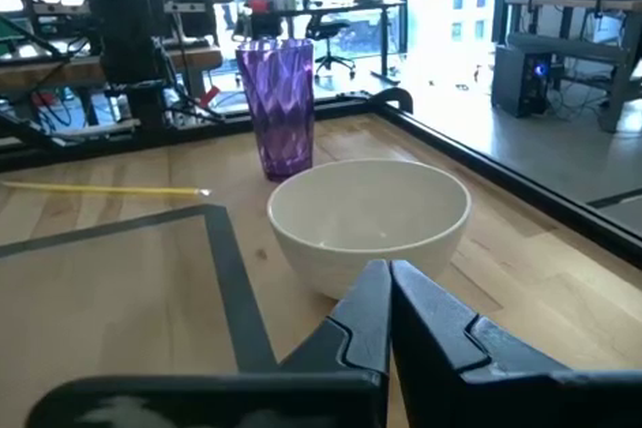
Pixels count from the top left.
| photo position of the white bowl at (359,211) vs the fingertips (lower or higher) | Higher. |
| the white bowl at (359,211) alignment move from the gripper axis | Left by 0.7 cm / down by 8.5 cm. |
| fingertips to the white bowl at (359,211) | 28.4 cm. |
